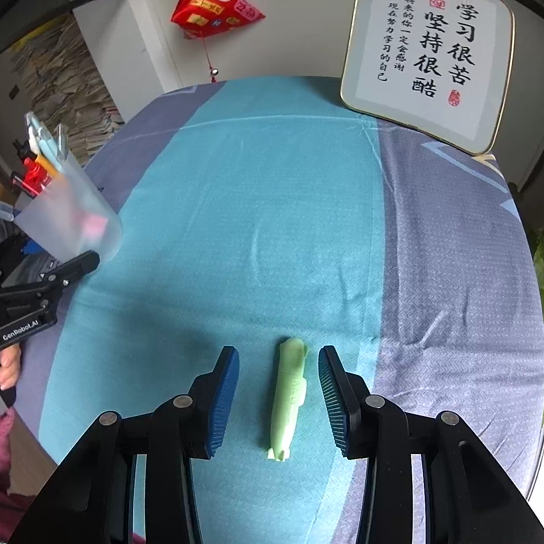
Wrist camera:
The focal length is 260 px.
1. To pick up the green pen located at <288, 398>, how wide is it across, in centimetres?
1.6 centimetres
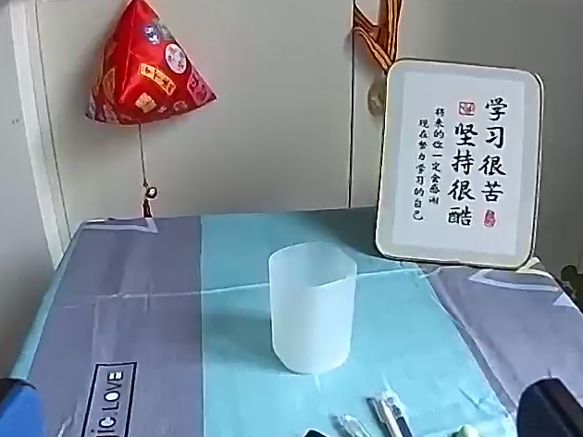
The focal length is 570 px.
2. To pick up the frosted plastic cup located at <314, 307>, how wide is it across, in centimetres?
7.2 centimetres
